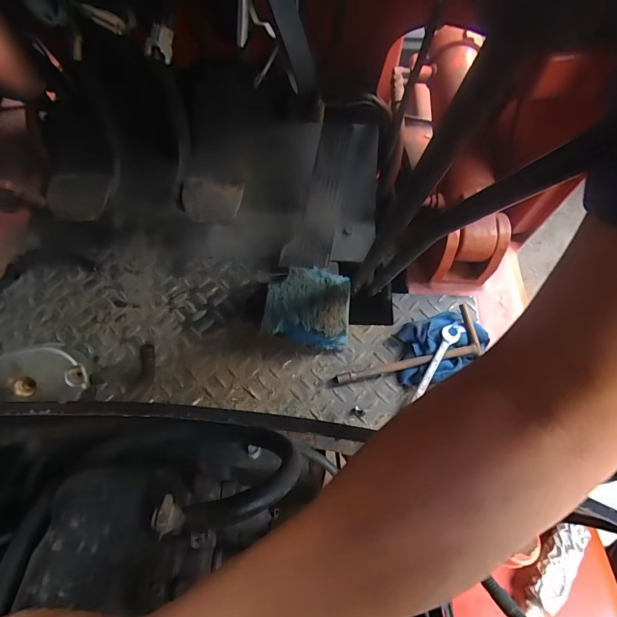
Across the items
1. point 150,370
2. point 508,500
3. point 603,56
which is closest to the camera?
point 603,56

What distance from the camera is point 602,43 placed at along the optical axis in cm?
13.6

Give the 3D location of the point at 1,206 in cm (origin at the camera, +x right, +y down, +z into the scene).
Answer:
(-49.8, -16.6, 63.2)

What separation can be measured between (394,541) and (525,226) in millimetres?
567

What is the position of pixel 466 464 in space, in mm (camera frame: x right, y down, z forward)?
(82, 81, 203)

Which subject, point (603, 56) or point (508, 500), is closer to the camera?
point (603, 56)

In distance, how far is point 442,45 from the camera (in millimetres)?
612

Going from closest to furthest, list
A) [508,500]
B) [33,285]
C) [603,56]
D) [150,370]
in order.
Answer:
[603,56] → [508,500] → [150,370] → [33,285]

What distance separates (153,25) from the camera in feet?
1.144

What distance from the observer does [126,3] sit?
32.3 cm

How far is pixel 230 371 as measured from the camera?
542 millimetres

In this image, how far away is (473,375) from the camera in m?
0.226

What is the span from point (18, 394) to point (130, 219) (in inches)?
12.18

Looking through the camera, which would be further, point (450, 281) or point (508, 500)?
point (450, 281)

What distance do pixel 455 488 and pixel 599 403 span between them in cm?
8.1

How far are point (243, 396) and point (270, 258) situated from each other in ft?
0.740

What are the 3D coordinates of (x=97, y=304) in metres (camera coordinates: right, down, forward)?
(-0.312, -0.006, 0.575)

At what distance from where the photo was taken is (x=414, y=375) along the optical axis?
21.21 inches

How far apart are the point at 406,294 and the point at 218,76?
0.468m

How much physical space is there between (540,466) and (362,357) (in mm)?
362

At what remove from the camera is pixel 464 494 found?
0.647 feet

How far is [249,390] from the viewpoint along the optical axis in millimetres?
532

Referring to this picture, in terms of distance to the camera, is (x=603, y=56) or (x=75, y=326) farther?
(x=75, y=326)
